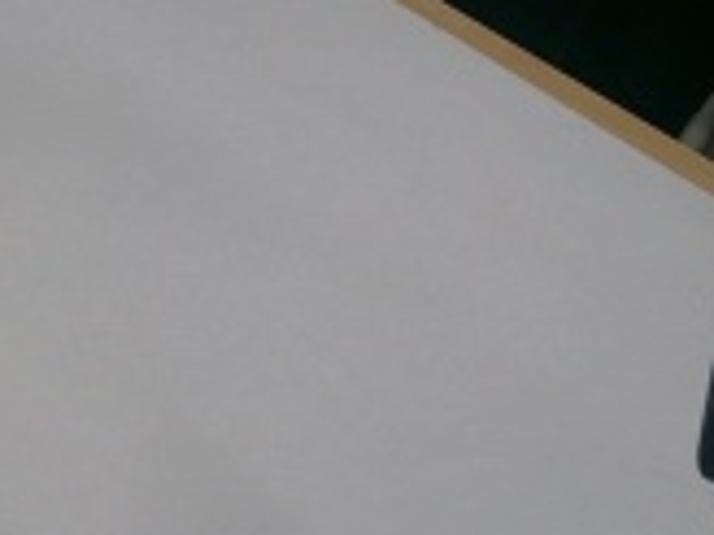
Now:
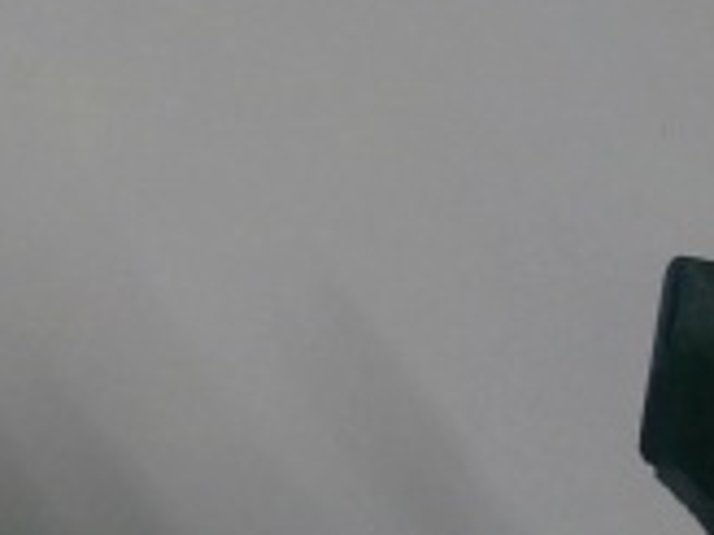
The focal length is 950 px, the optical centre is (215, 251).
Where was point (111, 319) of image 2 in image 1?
out of view
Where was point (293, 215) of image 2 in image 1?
[98, 444]
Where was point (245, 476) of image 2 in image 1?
out of view
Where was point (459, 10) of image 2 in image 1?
[234, 238]
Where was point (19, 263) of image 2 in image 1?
out of view
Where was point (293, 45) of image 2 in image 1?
[87, 300]
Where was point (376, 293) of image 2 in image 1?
[178, 495]
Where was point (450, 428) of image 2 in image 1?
out of view
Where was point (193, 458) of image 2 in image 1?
out of view
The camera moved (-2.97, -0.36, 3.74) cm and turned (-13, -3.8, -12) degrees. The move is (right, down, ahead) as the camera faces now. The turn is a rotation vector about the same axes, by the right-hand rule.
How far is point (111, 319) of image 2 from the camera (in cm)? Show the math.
Match in image 1: out of view, so can't triangulate
Depth by eye ≈ 15.0 cm
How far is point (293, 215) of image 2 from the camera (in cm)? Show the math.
Match in image 1: (98, 444)
Lens distortion: small
With the camera's turn undone = (98, 444) rotated by (13, 3.8, 12) degrees = (148, 206)
Shift in x = 148 − 293 = -145 px
Pixels from centre = 148 − 215 = -67 px
Depth = (focal length × move right − pixels from centre × move ahead) / shift = (950 × (-2.97) − (-67) × 3.74) / (-145) = (-2821.5 − (-250.58)) / (-145) = -2570.92 / (-145) = 17.7 cm
